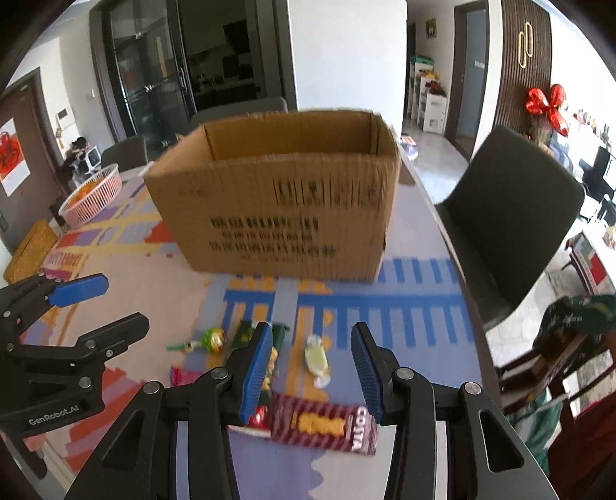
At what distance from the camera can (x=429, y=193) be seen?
167.1cm

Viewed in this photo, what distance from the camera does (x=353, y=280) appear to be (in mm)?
265

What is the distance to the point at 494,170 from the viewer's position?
18.52 inches

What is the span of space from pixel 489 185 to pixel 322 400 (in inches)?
26.37

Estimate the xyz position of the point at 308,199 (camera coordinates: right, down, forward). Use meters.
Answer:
(-0.002, -0.051, 0.179)

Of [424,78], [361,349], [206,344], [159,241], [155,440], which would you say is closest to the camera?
[155,440]

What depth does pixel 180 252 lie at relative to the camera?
0.318m

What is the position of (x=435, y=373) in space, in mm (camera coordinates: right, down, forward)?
(118, 103, 187)

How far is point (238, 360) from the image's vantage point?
0.267 feet

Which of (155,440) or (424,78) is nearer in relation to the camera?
(155,440)

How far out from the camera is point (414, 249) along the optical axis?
11.43 inches

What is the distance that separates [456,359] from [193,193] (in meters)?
0.295

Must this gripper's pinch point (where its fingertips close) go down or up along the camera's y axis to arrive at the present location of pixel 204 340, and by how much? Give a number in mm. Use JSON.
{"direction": "down", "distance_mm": 36}

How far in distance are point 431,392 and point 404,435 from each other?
0.80 inches

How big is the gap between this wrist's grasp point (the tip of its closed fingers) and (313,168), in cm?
10.8

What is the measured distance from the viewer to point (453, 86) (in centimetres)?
203.7

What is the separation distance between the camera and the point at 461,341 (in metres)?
0.203

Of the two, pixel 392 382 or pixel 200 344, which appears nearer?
pixel 392 382

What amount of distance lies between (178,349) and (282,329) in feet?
0.402

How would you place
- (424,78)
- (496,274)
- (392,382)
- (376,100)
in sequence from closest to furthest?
1. (392,382)
2. (496,274)
3. (376,100)
4. (424,78)

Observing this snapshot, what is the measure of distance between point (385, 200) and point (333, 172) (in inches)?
1.79

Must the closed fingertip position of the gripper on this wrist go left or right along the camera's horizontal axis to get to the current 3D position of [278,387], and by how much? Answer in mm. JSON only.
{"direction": "left", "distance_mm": 31}

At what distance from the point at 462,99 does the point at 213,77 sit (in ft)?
11.823

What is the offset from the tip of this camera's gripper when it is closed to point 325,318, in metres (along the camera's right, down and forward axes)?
(0.013, 0.018, 0.109)

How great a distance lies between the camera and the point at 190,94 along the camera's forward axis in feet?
3.688

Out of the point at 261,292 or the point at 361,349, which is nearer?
the point at 361,349

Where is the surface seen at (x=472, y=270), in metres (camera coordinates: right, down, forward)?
(0.447, 0.016, 0.551)
